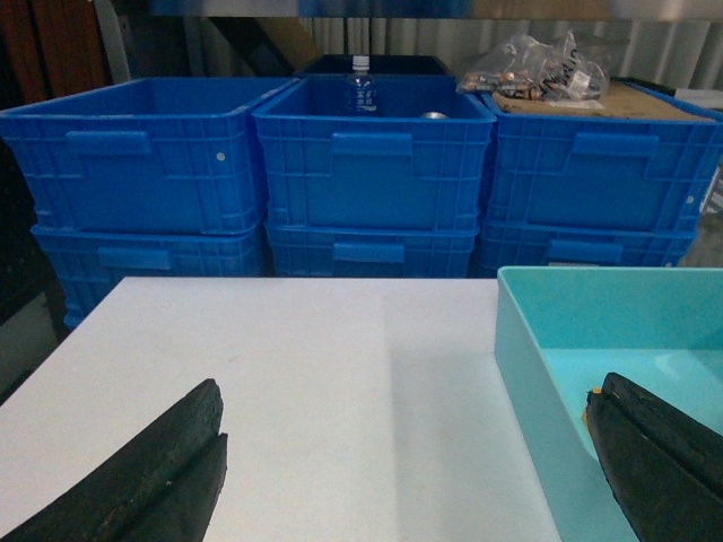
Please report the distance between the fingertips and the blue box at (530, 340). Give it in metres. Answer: Approximately 0.283 m
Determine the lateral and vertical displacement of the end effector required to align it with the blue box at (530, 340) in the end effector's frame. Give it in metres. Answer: Right by 0.116 m / down by 0.150 m
